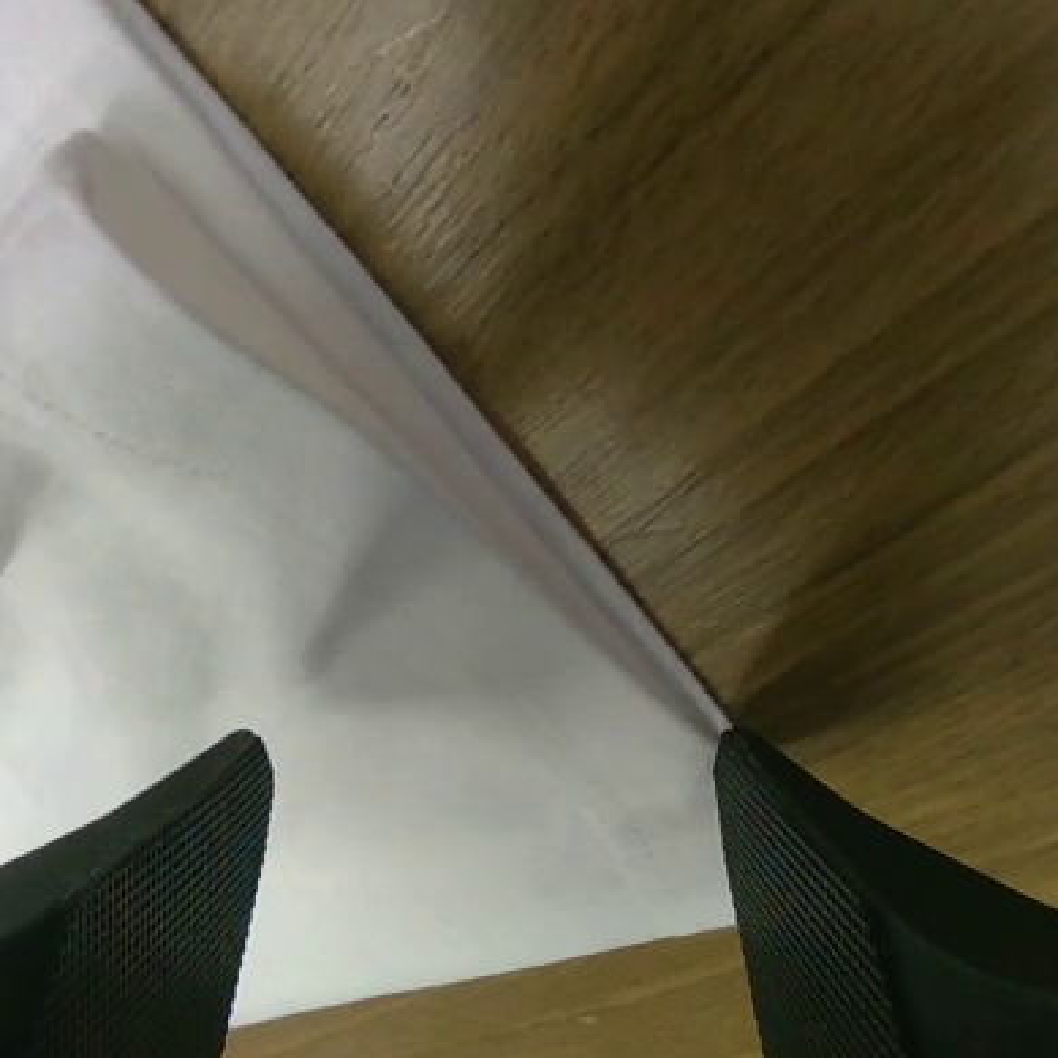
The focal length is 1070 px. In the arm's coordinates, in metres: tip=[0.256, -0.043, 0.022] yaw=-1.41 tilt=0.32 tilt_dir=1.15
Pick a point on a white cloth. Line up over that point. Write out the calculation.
White cloth: at (131, 553)
Spot straight below the gripper: (503, 710)
Gap right in the image ≈ -0.047 m
Gap up in the image ≈ 0.026 m
Image right, in the arm's axes = (cos(yaw), sin(yaw)) = (cos(-1.41), sin(-1.41)) = (0.160, -0.987)
Image up, in the arm's axes = (-sin(yaw), cos(yaw)) = (0.987, 0.160)
Move = gap right · image right + gap up · image up = -0.047 · (0.160, -0.987) + 0.026 · (0.987, 0.160) = (0.018, 0.051) m
Goal = tip + move = (0.256, -0.043) + (0.018, 0.051) = (0.274, 0.008) m
Length of the move = √(0.018² + 0.051²) = 0.054 m
Lined up already (within 0.02 m)? 0.054 ≥ 0.02, so no
